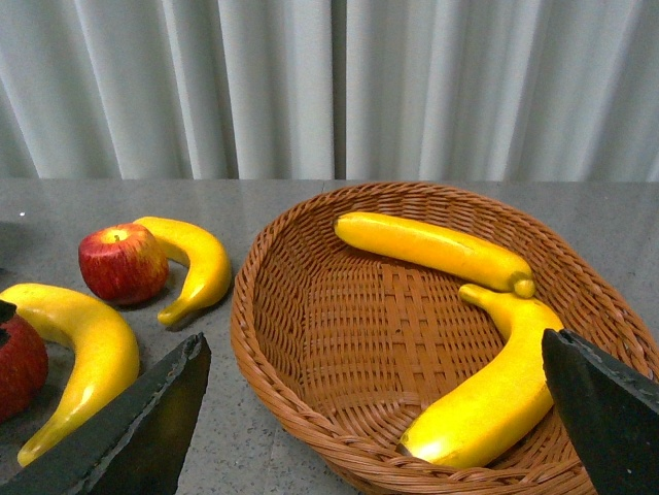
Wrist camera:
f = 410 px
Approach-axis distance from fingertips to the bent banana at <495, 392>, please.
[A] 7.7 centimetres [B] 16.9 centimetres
A
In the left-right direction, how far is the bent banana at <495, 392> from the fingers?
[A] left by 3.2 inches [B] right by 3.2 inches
B
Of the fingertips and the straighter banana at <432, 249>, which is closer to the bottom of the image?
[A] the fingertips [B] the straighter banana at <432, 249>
A
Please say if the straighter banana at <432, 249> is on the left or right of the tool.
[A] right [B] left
A
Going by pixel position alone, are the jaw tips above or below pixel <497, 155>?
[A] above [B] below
B
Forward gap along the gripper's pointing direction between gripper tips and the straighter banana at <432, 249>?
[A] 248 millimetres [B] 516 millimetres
A
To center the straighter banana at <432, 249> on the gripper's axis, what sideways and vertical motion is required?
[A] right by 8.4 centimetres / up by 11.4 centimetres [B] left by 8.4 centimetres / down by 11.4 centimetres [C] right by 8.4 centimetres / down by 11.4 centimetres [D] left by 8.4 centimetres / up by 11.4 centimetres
C
